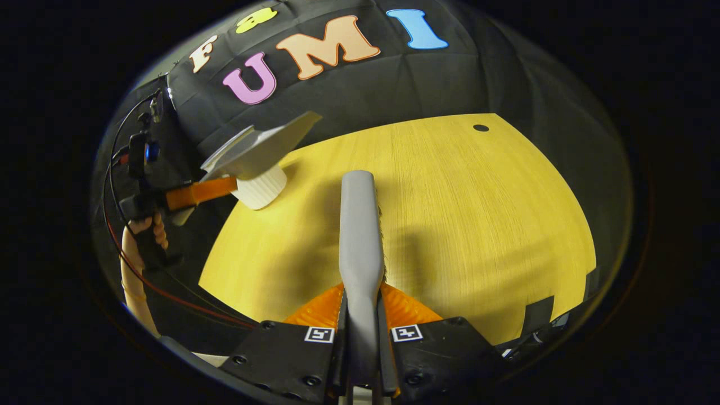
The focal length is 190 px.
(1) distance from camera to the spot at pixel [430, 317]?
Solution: 8.1 centimetres
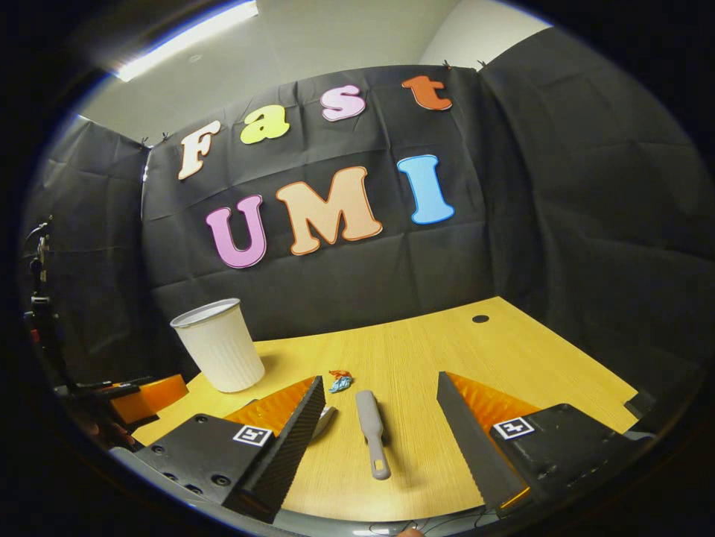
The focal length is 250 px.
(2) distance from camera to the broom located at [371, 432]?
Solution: 30.3 centimetres
